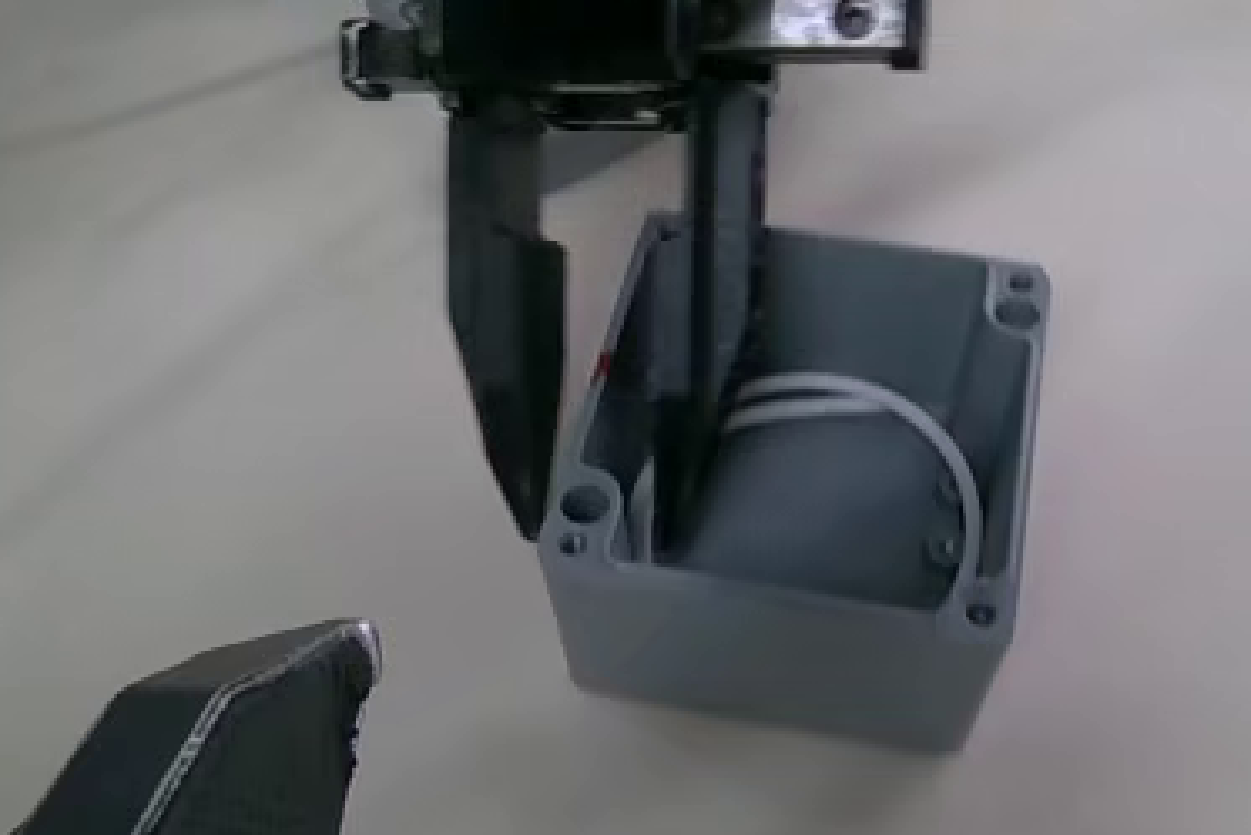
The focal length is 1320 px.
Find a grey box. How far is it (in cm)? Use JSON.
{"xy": [809, 608], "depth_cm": 18.3}
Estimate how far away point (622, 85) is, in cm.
18.7
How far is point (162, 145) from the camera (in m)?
0.296
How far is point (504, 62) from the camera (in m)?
0.185
